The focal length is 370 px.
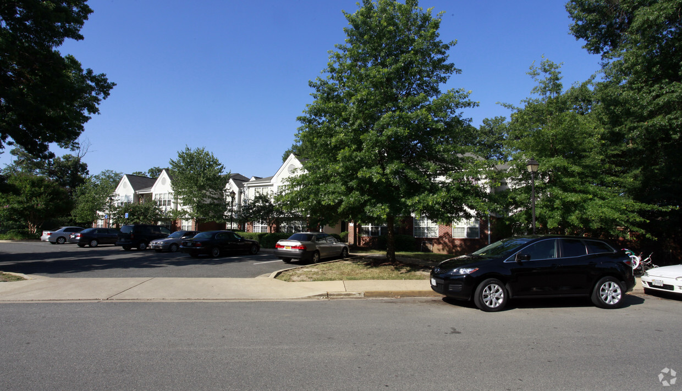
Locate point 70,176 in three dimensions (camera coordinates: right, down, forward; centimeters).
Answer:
(-5263, -369, 7281)

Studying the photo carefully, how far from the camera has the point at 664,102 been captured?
13.1 meters

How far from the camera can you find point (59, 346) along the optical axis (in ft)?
17.3

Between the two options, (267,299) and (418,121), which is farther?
(418,121)

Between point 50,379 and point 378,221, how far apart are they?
10128 mm

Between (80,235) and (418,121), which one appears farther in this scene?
(80,235)

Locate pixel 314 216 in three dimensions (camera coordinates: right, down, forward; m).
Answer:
(-1.05, 0.84, 14.78)

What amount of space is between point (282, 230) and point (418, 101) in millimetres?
21224

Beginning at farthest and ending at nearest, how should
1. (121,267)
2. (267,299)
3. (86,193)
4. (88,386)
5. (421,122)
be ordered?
(86,193)
(121,267)
(421,122)
(267,299)
(88,386)

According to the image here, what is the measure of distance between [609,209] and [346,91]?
9.48m

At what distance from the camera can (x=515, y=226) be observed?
15562mm

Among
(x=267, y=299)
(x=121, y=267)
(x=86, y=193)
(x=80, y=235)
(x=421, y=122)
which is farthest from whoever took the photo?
(x=86, y=193)

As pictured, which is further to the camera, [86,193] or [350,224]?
[86,193]

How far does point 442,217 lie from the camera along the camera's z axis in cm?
1233

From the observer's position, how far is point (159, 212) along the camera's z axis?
127 feet

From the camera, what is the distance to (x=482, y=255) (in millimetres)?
8711

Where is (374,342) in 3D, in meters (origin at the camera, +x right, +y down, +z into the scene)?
(0.50, 2.18, 5.52)

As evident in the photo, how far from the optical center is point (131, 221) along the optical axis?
121 ft

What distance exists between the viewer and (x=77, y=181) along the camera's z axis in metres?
72.6

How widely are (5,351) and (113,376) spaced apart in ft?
6.92

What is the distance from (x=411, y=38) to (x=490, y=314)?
989 centimetres

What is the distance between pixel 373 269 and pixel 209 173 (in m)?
23.4

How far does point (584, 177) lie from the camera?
1396 centimetres
